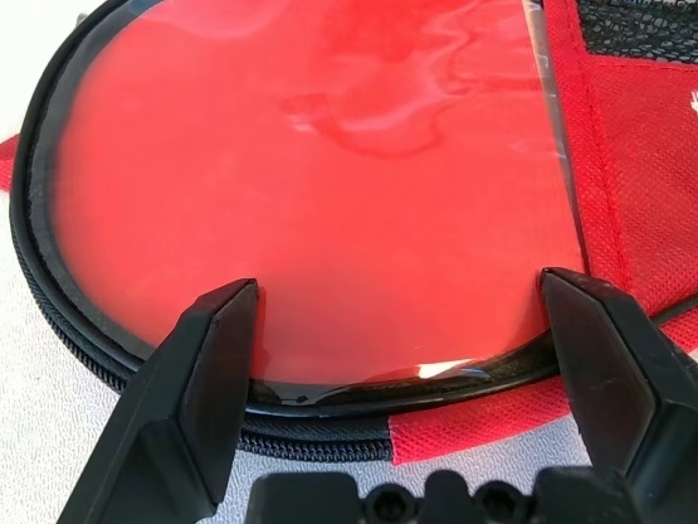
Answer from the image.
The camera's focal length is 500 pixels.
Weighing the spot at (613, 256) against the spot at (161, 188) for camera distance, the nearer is the spot at (613, 256).
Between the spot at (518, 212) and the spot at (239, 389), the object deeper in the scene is the spot at (518, 212).
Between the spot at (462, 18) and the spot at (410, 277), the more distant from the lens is the spot at (462, 18).
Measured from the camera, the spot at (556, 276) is 11.5 cm away.
